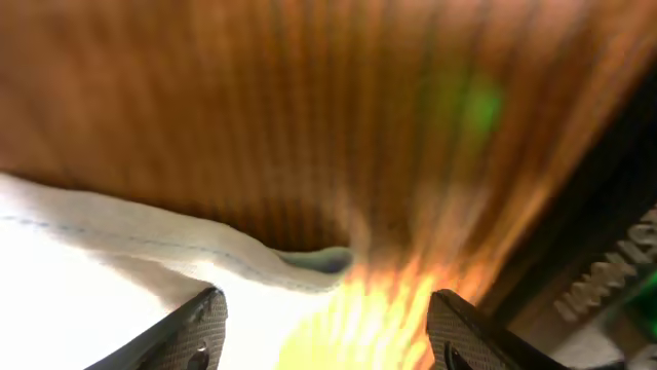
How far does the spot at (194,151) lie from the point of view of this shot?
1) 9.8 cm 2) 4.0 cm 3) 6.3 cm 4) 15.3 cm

3)

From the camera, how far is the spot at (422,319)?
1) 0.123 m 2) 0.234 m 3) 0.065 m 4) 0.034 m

1)

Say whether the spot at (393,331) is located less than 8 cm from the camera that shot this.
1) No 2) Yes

1)

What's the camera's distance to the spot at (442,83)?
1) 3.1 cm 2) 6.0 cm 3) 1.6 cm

2)

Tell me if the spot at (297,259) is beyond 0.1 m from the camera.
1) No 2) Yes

1)

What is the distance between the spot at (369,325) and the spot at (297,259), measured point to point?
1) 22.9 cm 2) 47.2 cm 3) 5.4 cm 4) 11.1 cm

3)

